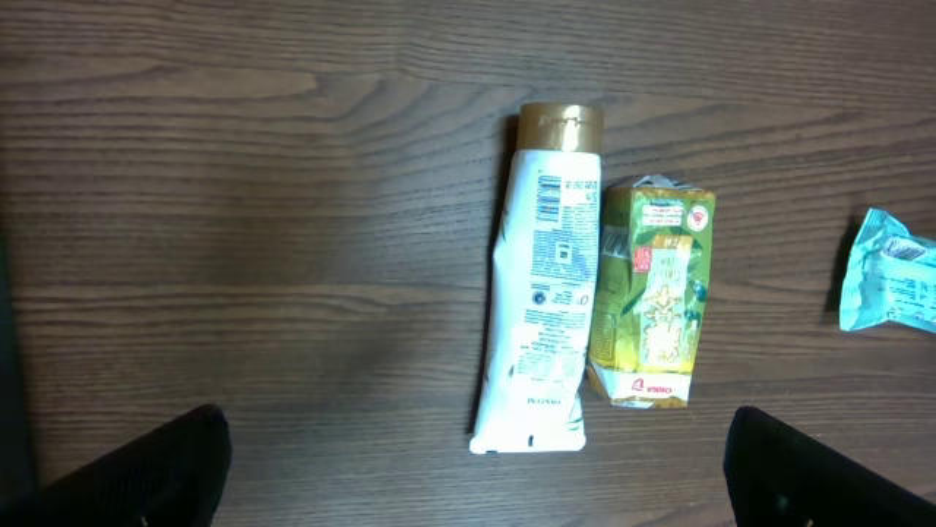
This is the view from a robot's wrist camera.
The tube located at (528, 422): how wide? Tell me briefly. Side to side, the width of the tube located at (528, 422) is about 5.8 cm.
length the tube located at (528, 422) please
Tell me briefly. The real-world length of the tube located at (528, 422) comes to approximately 20.4 cm.
